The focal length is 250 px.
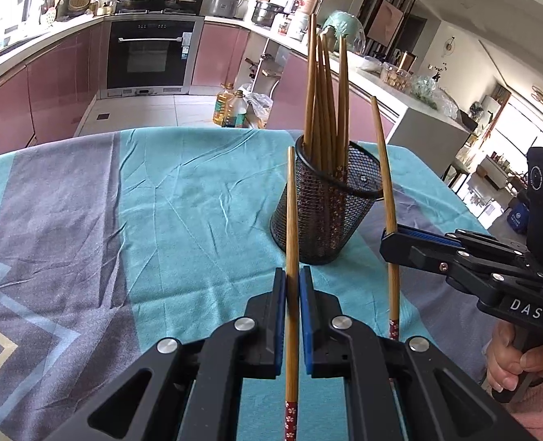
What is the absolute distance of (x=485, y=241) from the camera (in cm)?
13.0

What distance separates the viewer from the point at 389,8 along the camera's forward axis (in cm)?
226.4

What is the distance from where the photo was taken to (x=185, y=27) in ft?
5.113

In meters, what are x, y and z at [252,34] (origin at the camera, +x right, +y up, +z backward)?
(-0.181, 1.462, -1.579)

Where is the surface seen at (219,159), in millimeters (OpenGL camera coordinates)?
(-67, 77, -309)

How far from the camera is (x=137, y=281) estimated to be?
177mm

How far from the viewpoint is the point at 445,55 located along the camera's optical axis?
302.6 cm

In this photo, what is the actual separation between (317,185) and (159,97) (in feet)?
7.649

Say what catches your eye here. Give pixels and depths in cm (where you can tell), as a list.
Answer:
- black mesh cup (325, 216)
- oven (146, 53): 160.8 cm

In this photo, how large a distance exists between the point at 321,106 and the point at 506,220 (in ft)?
13.622

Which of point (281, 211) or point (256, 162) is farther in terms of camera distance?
point (256, 162)

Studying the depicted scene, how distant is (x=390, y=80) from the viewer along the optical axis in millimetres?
838

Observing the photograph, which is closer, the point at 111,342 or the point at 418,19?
the point at 111,342

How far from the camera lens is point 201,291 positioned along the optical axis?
0.625 feet

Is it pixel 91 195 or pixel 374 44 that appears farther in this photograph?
pixel 374 44

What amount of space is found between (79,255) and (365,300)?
268 millimetres

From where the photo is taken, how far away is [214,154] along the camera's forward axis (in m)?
0.313

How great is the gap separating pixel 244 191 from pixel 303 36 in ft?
4.852
